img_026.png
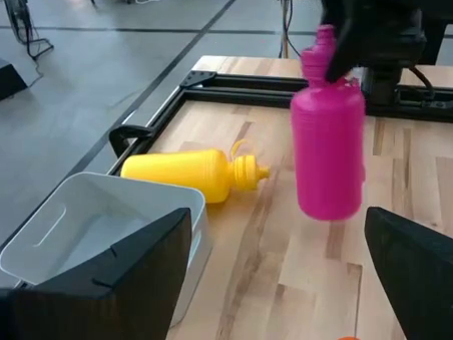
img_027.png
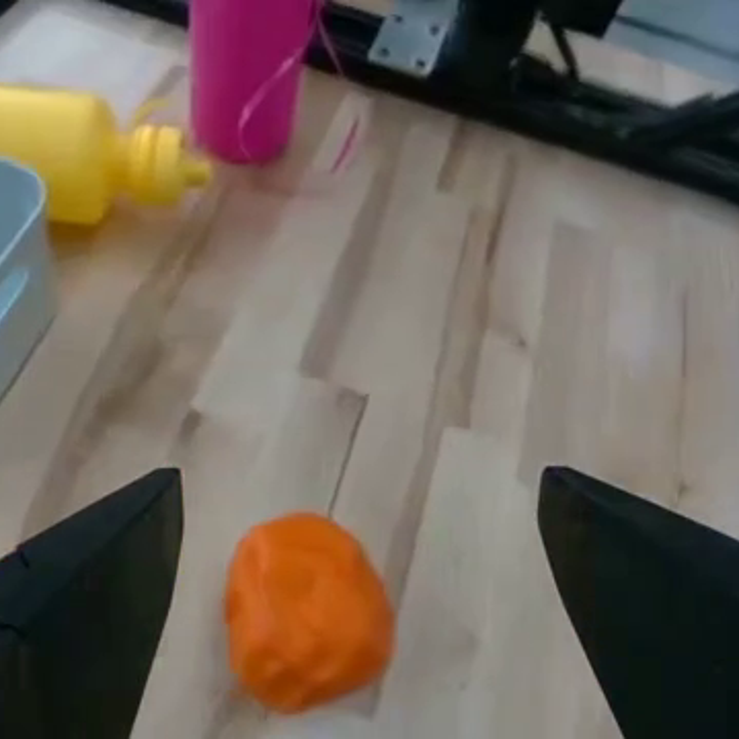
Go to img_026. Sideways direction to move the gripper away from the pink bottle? Left.
